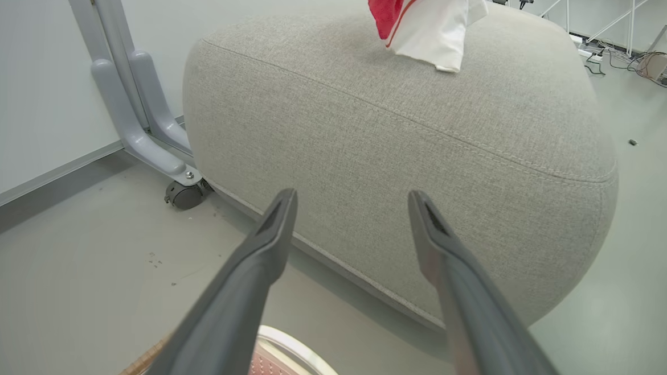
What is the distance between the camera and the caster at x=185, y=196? 0.539m
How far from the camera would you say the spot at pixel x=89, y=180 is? 0.581m
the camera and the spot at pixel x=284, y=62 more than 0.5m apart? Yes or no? no
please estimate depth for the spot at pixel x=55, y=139 0.478m
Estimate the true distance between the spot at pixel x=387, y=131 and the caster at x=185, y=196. 0.439m
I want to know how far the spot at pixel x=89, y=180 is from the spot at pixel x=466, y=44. 0.740m
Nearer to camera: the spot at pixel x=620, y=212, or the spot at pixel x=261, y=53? the spot at pixel x=261, y=53
